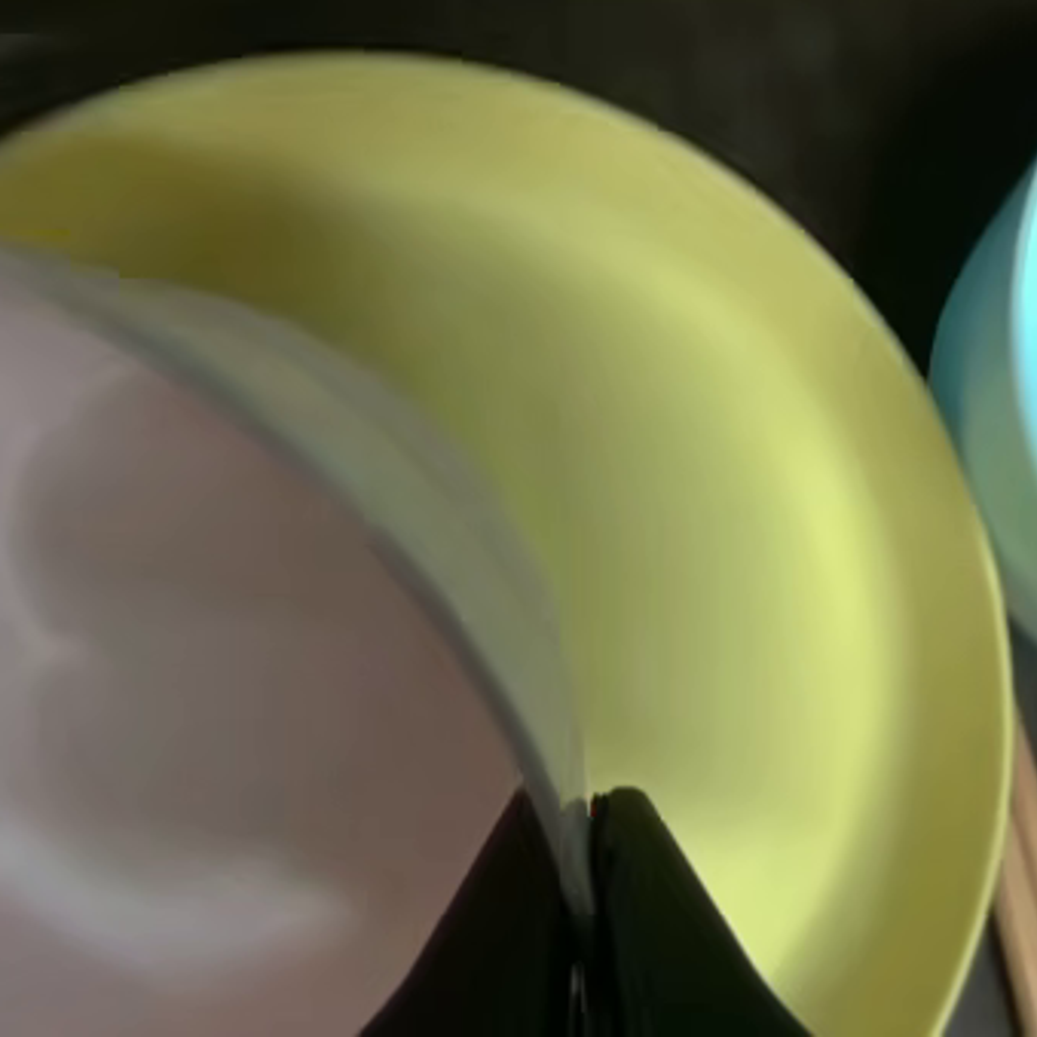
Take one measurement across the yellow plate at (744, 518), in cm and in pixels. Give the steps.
Actual size ≈ 16.2 cm
Edge pixels: (198, 69), (1006, 812)
Size in the image = √((1006 - 198)² + (812 - 69)²) = 1098 px
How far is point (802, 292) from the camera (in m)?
0.157
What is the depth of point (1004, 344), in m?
0.134
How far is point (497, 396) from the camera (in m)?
0.168
